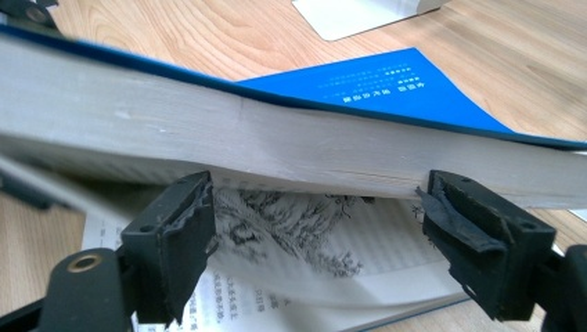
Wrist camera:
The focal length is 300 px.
**Where in the image do you see the illustrated page, and how far from the camera (in centimetres)?**
(291, 222), 17.1cm

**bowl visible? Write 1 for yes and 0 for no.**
0

